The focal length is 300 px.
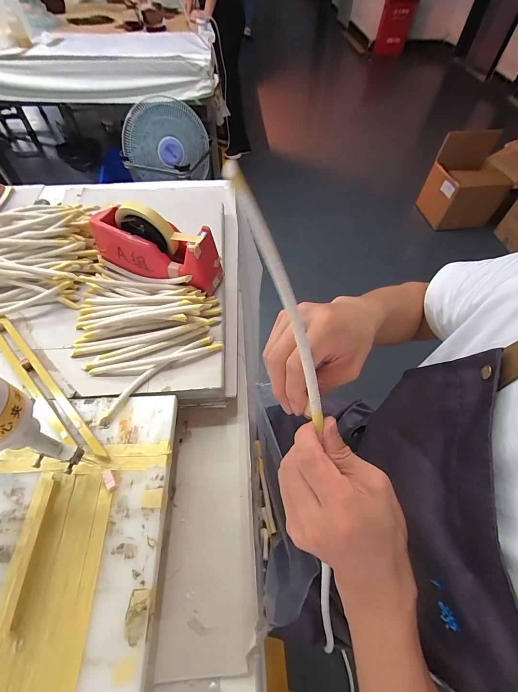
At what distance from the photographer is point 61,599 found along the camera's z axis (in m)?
0.289

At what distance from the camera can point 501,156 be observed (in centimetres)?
166.8

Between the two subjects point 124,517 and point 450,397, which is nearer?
point 450,397

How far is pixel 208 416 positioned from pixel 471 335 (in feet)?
1.138

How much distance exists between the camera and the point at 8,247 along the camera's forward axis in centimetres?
49.6

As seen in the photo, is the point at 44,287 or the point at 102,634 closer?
the point at 102,634

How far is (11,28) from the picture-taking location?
128.2 centimetres

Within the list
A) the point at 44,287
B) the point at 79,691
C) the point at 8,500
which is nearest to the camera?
the point at 79,691

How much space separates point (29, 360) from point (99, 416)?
0.143 m

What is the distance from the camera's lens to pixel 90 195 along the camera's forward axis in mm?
706

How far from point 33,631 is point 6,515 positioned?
0.117 m

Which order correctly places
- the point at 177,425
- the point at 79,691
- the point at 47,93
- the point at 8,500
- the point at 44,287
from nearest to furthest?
the point at 79,691, the point at 8,500, the point at 177,425, the point at 44,287, the point at 47,93

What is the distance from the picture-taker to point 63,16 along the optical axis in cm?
160.4

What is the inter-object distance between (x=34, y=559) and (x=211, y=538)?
0.183 meters

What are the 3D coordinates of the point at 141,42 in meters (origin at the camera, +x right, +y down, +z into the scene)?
(-0.556, -1.422, 1.465)

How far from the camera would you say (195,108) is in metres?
1.508

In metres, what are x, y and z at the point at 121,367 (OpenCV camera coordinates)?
(-0.193, 0.031, 0.421)

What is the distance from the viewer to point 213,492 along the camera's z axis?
395mm

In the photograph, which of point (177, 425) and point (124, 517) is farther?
point (177, 425)

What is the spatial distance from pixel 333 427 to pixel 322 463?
0.038 meters

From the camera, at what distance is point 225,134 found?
2.057 m

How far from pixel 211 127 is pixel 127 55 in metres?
0.444

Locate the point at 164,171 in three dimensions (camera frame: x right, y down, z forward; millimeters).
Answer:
(-440, -804, 1423)
